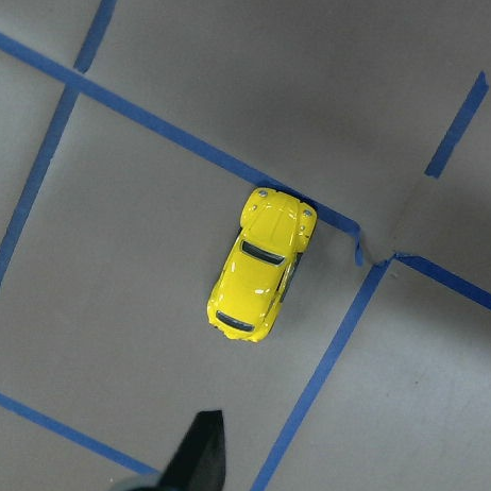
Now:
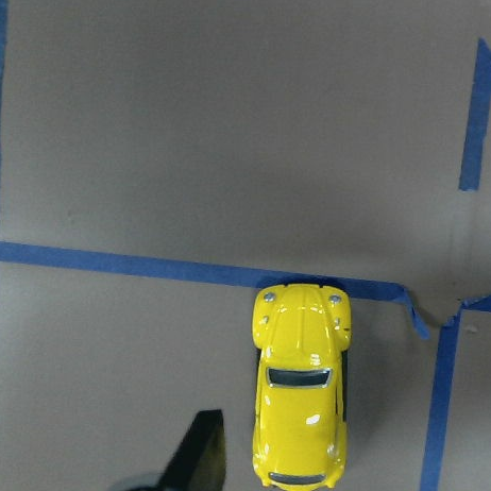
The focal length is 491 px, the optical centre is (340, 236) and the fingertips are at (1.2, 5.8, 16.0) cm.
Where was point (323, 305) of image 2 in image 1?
[297, 214]
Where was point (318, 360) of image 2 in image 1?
[279, 249]
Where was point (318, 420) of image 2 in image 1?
[262, 292]
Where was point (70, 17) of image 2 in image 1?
out of view
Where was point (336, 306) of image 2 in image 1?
[306, 218]
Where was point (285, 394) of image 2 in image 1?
[248, 262]
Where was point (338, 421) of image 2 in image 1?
[276, 297]
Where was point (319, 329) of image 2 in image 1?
[288, 229]
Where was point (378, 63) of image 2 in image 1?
[404, 59]
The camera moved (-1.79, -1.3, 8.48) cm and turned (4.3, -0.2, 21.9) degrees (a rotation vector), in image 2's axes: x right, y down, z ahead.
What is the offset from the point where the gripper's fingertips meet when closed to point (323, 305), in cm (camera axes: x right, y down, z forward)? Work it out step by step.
In image 1: (297, 214)
Lens distortion: small
Corrected for the turn = (297, 214) rotated by (-4.3, 0.2, -21.9) degrees = (301, 267)
Parallax in y = 267 − 305 = -38 px
Pixels from centre = 267 − 236 = 31 px
Depth = (focal length × move down − pixels from centre × move ahead) ÷ parallax = (491 × (-1.3) − 31 × 8.48) ÷ (-38) = (-638.3 − 262.88) ÷ (-38) = -901.18 ÷ (-38) = 23.7 cm
Right of the camera = (x − centre x) × depth ÷ focal length = (323 − 340) × 23.7 ÷ 491 = -0.8 cm
Down from the camera = (y − centre y) × depth ÷ focal length = (305 − 236) × 23.7 ÷ 491 = 3.3 cm
From the fingertips = (right, down, depth) − fingertips = (-0.8, 3.3, 23.7) − (1.2, 5.8, 16.0) = (-2.0, -2.5, 7.7) cm
Would the fingertips close on that exact spot? no
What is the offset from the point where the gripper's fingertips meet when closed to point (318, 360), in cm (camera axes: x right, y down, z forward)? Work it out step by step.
In image 1: (279, 249)
Lens distortion: small
Corrected for the turn = (279, 249) rotated by (-4.3, 0.2, -21.9) degrees = (297, 307)
Parallax in y = 307 − 360 = -53 px
Pixels from centre = 307 − 236 = 71 px
Depth = (focal length × move down − pixels from centre × move ahead) ÷ parallax = (491 × (-1.3) − 71 × 8.48) ÷ (-53) = (-638.3 − 602.08) ÷ (-53) = -1240.38 ÷ (-53) = 23.4 cm
Right of the camera = (x − centre x) × depth ÷ focal length = (318 − 340) × 23.4 ÷ 491 = -1.0 cm
Down from the camera = (y − centre y) × depth ÷ focal length = (360 − 236) × 23.4 ÷ 491 = 5.9 cm
From the fingertips = (right, down, depth) − fingertips = (-1.0, 5.9, 23.4) − (1.2, 5.8, 16.0) = (-2.2, 0.1, 7.4) cm
Would the fingertips close on that exact spot? no
